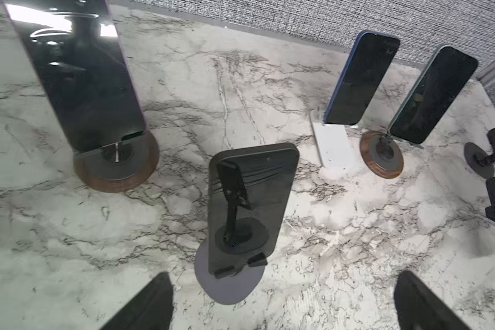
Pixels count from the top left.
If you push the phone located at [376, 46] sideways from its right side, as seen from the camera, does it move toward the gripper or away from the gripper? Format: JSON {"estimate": "toward the gripper"}
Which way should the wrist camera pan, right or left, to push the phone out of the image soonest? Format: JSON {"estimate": "left"}
